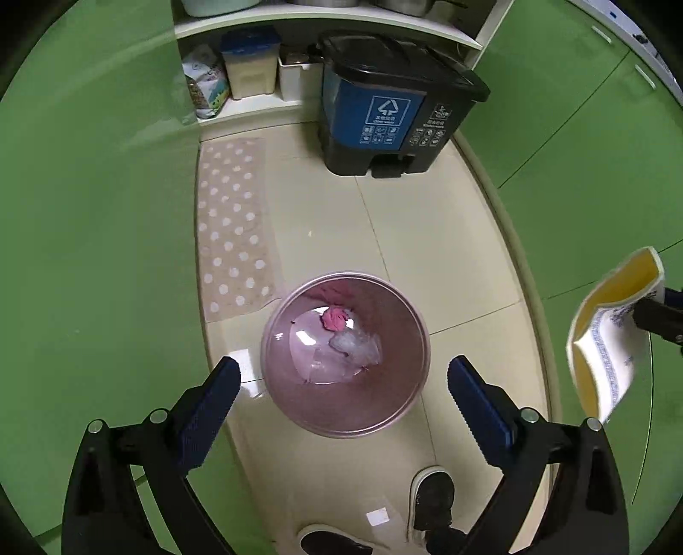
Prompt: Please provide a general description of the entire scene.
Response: The photo looks down on a narrow tiled floor between green panels and cabinets, with an open round bin in the middle holding a few pieces of refuse. Shelves with containers and a dark two-section bin stand at the far end, and a polka-dot mat lies along the left side. Dark robotic arms reach in from the edges, and a person's shoes are visible at the bottom.

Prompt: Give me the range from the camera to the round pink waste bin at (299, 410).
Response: 0.310 m.

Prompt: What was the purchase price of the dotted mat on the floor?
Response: The price of the mat cannot be determined from the photo.

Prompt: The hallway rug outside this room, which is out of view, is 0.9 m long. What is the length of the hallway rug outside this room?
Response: It is 0.9 m.

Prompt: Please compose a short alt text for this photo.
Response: Overhead view of robotic arms around an open bin on a tiled floor between green cabinets.

